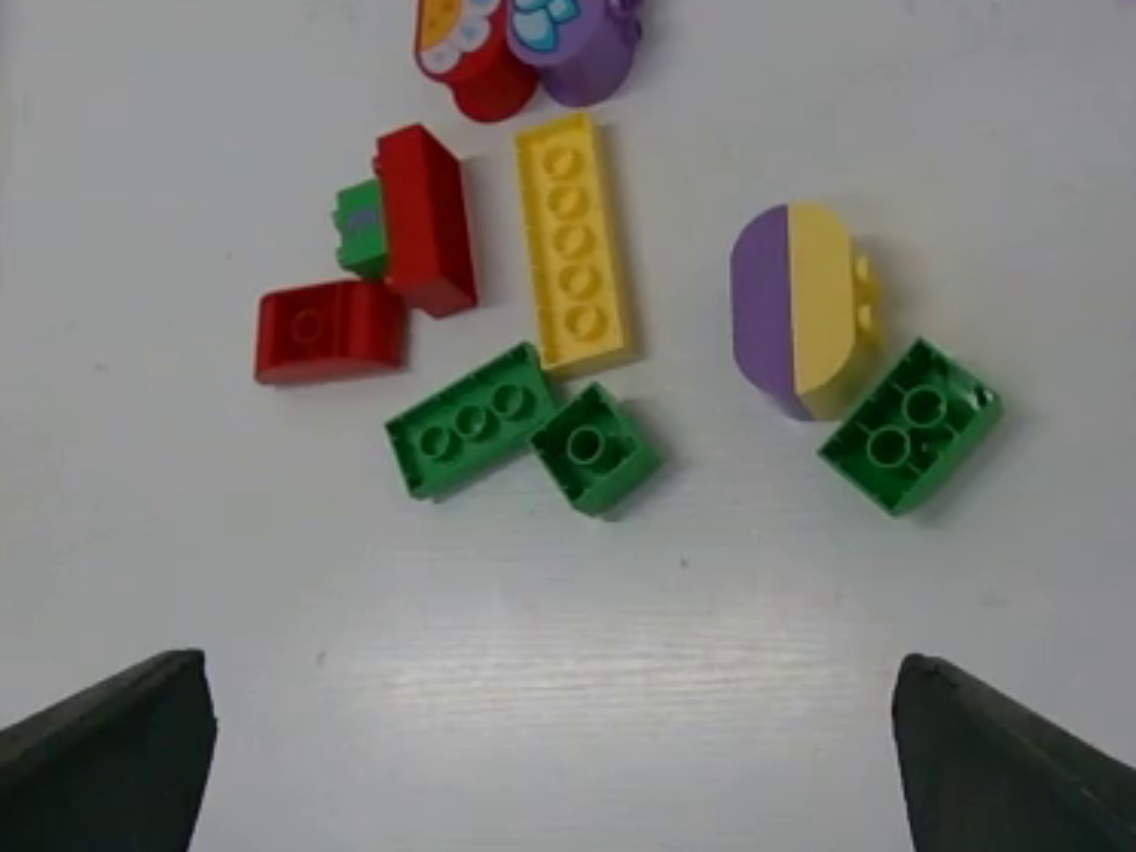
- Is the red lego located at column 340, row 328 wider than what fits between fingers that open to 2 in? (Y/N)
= N
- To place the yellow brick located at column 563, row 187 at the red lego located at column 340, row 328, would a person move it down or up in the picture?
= down
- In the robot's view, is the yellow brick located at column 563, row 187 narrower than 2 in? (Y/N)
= Y
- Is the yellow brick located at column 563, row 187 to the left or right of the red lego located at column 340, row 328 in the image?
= right
